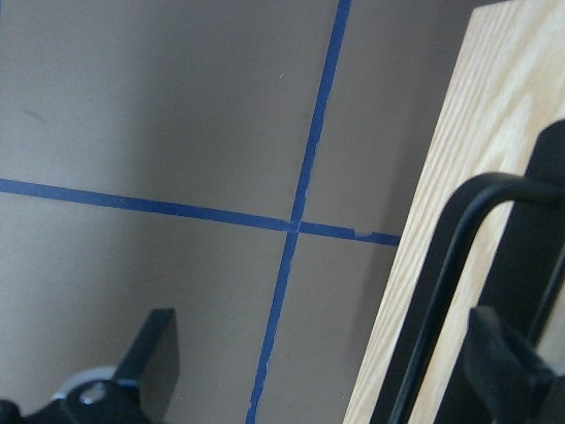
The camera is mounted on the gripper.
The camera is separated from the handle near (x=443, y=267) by 14.4 cm.
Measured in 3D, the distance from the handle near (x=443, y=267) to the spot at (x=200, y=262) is 28.3 cm.
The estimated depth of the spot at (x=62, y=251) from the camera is 38.0 cm.
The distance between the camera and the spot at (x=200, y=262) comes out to 40.2 cm.
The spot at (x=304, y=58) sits 37.0 cm from the camera.
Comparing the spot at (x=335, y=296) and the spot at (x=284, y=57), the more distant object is the spot at (x=335, y=296).
